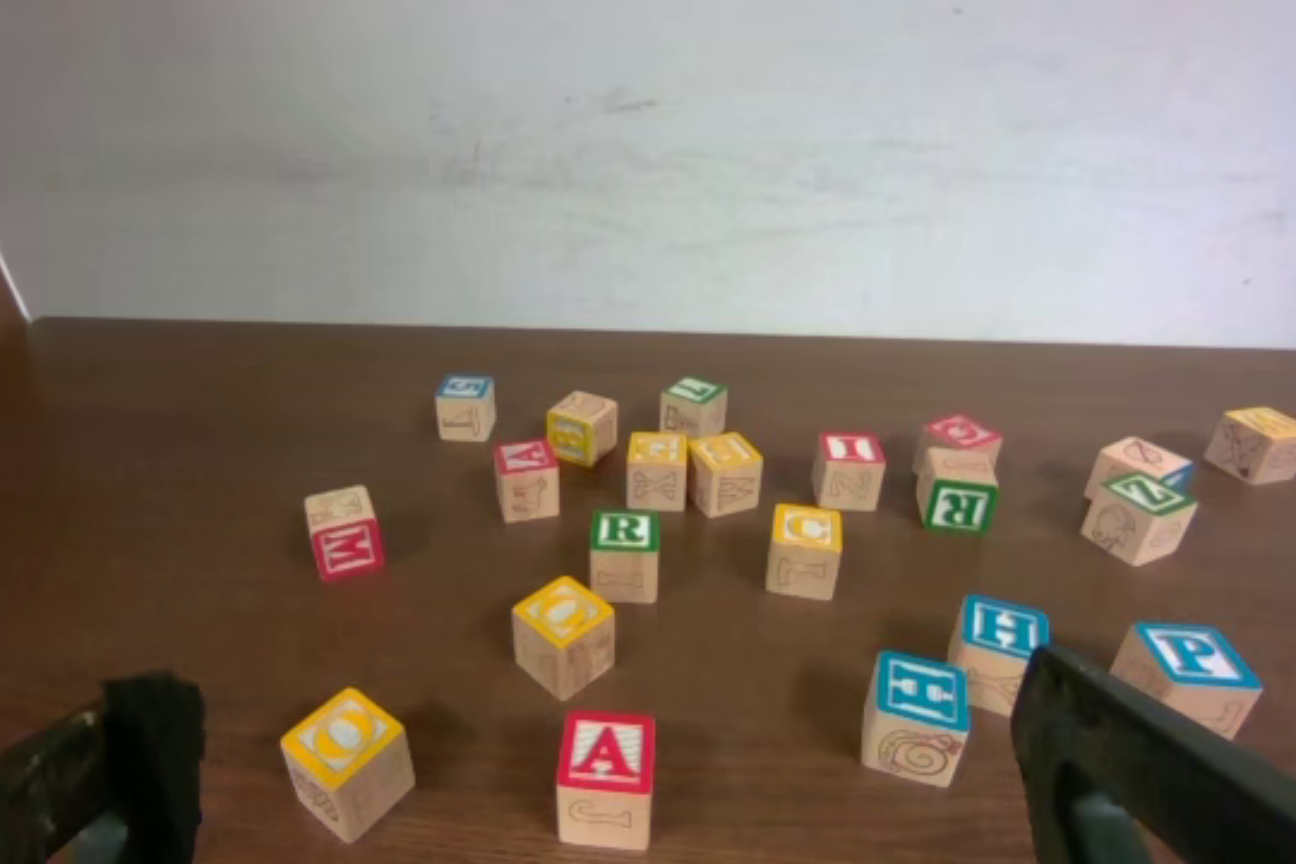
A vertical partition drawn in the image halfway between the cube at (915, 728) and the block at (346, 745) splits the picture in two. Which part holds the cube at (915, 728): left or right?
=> right
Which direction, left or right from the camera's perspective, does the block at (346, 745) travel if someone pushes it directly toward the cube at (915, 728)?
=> right
